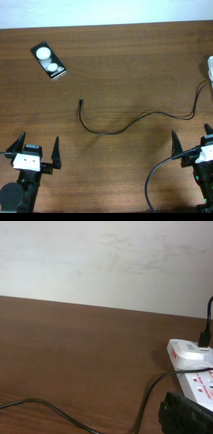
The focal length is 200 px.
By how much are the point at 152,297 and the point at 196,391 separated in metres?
0.344

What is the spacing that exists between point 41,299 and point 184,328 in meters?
0.426

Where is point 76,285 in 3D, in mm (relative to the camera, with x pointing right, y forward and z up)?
(-93, 596, 127)

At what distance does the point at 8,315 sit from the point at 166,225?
1.535 ft

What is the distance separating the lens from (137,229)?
20.80 inches

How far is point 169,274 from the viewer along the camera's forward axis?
58.3 centimetres

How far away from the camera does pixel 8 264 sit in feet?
1.844

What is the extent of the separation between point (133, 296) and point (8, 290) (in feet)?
1.303

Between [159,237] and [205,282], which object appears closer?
[159,237]

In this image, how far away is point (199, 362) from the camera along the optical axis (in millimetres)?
358

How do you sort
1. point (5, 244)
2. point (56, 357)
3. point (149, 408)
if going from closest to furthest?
point (149, 408), point (56, 357), point (5, 244)

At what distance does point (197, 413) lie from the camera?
0.256 feet

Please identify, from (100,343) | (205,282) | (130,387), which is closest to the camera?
(130,387)

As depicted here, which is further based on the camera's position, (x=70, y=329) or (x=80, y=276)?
(x=80, y=276)

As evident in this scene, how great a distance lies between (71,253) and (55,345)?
28.3 centimetres

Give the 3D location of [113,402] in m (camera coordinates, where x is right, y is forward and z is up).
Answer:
(0.009, 0.312, -0.115)

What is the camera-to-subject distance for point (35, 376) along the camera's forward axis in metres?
0.328

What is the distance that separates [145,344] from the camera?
47.4 cm

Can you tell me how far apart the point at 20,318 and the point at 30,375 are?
0.714ft

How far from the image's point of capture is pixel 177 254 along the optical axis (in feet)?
1.836

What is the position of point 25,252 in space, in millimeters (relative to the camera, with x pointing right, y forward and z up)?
(-234, 547, 220)

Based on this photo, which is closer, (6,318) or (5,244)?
(6,318)

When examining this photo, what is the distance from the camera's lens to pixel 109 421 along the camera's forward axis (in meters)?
0.282
